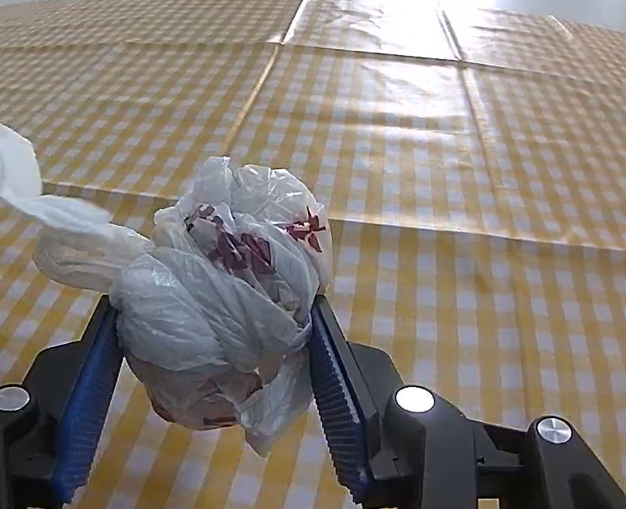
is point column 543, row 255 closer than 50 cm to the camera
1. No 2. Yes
2
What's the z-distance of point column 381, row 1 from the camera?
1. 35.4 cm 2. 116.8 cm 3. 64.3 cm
3
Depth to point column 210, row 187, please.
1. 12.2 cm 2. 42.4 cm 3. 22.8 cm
1
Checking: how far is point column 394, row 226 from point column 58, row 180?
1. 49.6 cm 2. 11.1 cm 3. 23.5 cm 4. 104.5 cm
3
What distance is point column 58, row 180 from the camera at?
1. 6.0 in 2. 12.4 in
2
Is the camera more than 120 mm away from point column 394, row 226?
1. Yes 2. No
1
